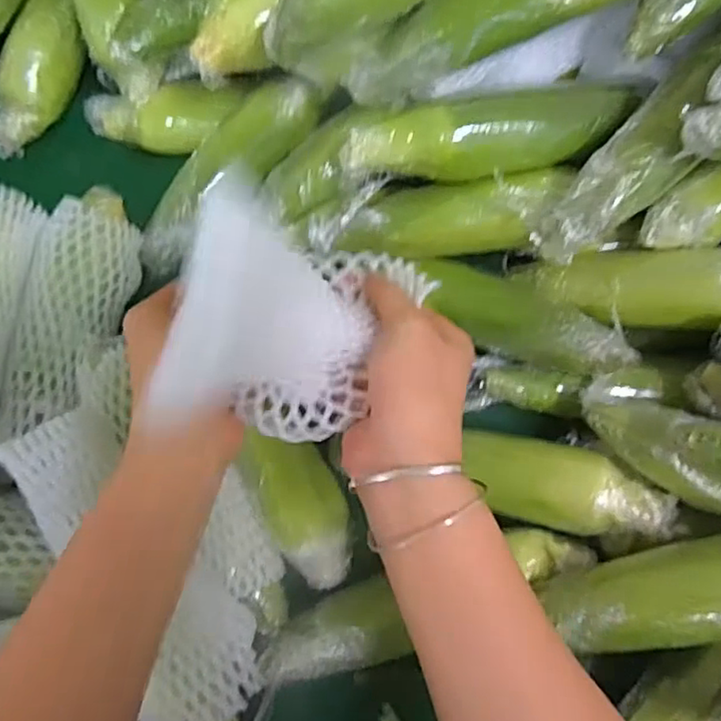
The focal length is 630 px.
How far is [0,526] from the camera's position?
448 millimetres

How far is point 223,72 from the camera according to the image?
1.469 ft

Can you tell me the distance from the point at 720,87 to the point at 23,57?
0.557m

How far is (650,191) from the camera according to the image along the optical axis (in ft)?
1.299

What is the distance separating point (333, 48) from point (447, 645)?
0.349 meters

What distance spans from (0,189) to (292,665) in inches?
16.27

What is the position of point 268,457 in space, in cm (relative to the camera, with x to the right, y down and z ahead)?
(-6.1, 6.7, 45.9)

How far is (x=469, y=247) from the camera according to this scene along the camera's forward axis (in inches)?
18.17

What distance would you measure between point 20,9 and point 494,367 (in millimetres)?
508

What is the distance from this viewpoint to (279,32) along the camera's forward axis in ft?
1.263

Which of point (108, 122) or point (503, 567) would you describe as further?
point (108, 122)

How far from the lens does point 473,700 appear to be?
0.891 feet

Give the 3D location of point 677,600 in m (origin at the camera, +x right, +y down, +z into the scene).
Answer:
(0.190, 0.142, 0.364)

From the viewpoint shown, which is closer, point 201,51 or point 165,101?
point 201,51

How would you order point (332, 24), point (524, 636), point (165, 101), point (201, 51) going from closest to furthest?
1. point (524, 636)
2. point (332, 24)
3. point (201, 51)
4. point (165, 101)

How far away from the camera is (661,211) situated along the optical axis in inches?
16.42

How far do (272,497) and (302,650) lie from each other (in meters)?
0.101

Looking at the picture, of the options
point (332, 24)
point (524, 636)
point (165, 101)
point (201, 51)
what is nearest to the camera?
point (524, 636)

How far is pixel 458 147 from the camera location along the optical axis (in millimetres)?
411

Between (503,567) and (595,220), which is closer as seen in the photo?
(503,567)

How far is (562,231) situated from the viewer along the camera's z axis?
402 mm

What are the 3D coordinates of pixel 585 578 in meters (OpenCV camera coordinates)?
(0.143, 0.136, 0.390)

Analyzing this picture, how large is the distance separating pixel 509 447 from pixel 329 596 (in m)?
0.165
